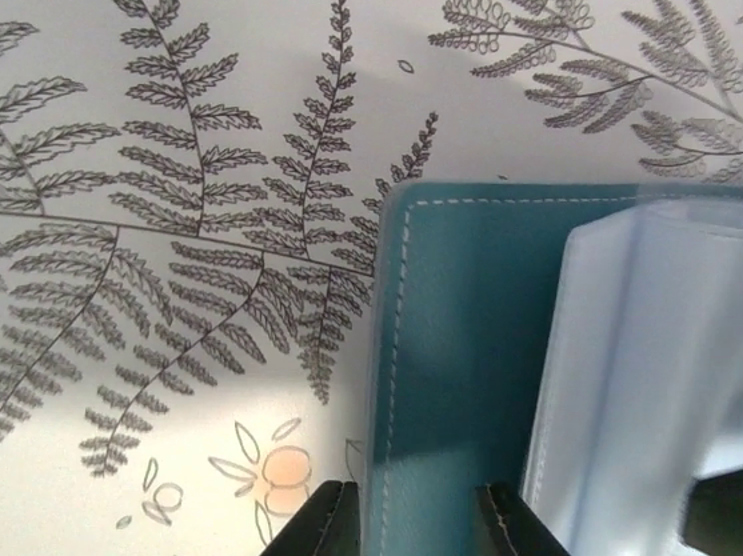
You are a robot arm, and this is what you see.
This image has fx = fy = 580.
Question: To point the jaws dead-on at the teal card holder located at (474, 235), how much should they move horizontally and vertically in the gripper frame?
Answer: right by 10 mm and up by 39 mm

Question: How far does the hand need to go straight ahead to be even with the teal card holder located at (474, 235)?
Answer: 26 mm

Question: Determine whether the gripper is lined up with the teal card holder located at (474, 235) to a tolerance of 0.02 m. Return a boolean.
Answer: false

